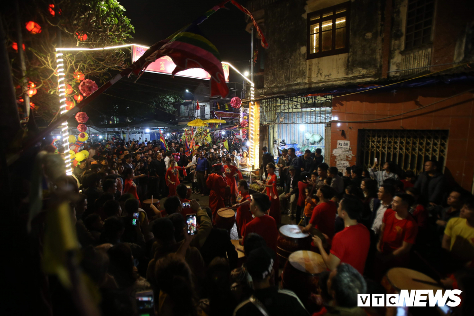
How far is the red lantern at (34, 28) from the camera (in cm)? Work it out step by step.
Opposite edges: (27, 22), (40, 32)
Real size ≈ 35.0 cm
Size in pixels = √((40 - 27)² + (32 - 22)²) = 16 px
Focal length ≈ 230 px
Depth = focal length · real size / size in pixels = 230 · 35.0 / 16 = 503.1 cm
